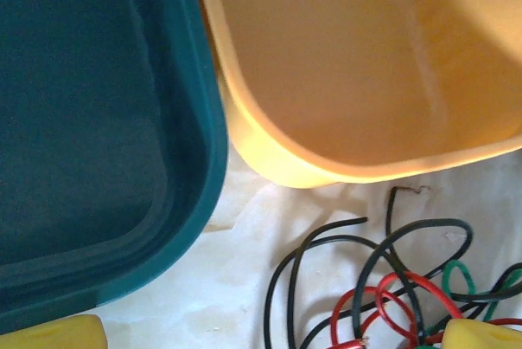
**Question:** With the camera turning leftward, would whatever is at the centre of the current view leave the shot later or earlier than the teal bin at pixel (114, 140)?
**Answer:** Earlier

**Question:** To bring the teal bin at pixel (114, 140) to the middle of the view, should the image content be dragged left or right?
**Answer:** Right

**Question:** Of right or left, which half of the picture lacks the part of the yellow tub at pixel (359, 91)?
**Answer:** Left

